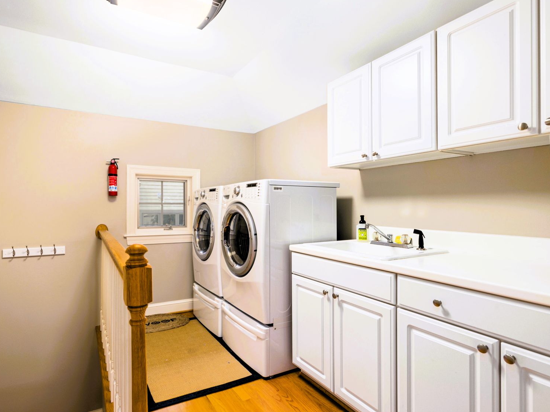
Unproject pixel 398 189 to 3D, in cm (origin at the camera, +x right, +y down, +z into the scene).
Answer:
(85, -12, 223)

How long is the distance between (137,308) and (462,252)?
176cm

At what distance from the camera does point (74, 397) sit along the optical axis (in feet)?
8.64

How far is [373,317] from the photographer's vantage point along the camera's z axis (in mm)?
1571

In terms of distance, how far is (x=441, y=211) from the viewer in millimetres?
1983

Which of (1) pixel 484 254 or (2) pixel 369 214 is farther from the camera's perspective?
(2) pixel 369 214

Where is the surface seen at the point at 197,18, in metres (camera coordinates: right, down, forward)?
(-0.53, -1.26, 1.98)

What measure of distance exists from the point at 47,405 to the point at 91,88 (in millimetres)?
2873

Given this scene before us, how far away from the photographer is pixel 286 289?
2214mm

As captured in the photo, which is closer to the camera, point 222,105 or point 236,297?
point 236,297

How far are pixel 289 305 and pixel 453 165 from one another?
54.6 inches

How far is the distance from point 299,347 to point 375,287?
80 cm

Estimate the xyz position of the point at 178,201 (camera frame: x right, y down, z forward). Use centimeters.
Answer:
(-111, -5, 335)

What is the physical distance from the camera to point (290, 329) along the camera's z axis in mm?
2219

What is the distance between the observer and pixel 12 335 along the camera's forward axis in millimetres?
2386

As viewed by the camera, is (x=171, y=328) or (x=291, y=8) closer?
(x=291, y=8)

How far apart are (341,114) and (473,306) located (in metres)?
1.39

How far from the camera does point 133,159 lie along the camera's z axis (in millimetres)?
2990

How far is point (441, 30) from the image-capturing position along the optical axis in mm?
1577

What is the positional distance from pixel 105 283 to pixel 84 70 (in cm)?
183

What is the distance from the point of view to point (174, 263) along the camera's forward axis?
3.23 meters

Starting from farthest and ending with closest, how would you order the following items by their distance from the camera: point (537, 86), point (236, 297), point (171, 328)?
1. point (171, 328)
2. point (236, 297)
3. point (537, 86)

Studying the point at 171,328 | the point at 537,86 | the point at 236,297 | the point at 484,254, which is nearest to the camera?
the point at 537,86
